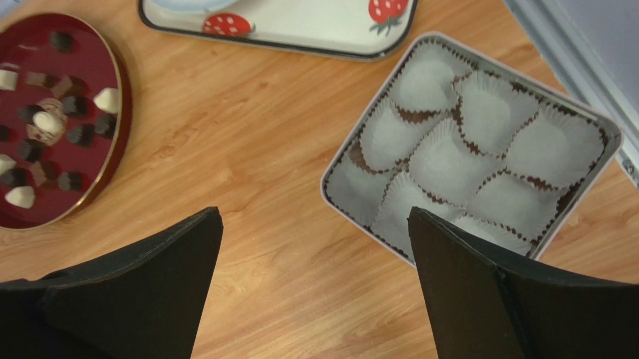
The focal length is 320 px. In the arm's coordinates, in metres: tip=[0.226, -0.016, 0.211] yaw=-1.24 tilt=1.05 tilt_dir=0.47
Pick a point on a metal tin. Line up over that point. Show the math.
Metal tin: at (489, 65)
Where the gripper would land: (357, 222)
Gap right in the image: about 0.128 m
Gap up in the image: about 0.145 m
Image right, in the arm's axes = (cos(yaw), sin(yaw)) = (cos(-1.24), sin(-1.24)) = (0.325, -0.946)
Image up, in the arm's axes = (-sin(yaw), cos(yaw)) = (0.946, 0.325)
Move = gap right * image right + gap up * image up = 0.128 * (0.325, -0.946) + 0.145 * (0.946, 0.325) = (0.179, -0.074) m
New position = tip + move = (0.226, -0.016) + (0.179, -0.074) = (0.405, -0.090) m
Length of the move = sqrt(0.179^2 + (-0.074)^2) = 0.194 m
Lined up already (within 0.02 m)? 0.194 >= 0.02, so no
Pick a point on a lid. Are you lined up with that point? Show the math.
Lid: at (580, 30)
Where the gripper would land: (357, 222)
Gap right in the image: about 0.216 m
Gap up in the image: about 0.181 m
Image right, in the arm's axes = (cos(yaw), sin(yaw)) = (cos(-1.24), sin(-1.24)) = (0.325, -0.946)
Image up, in the arm's axes = (-sin(yaw), cos(yaw)) = (0.946, 0.325)
Move = gap right * image right + gap up * image up = 0.216 * (0.325, -0.946) + 0.181 * (0.946, 0.325) = (0.241, -0.146) m
New position = tip + move = (0.226, -0.016) + (0.241, -0.146) = (0.467, -0.162) m
Length of the move = sqrt(0.241^2 + (-0.146)^2) = 0.282 m
Lined up (within 0.02 m)? 0.282 >= 0.02, so no
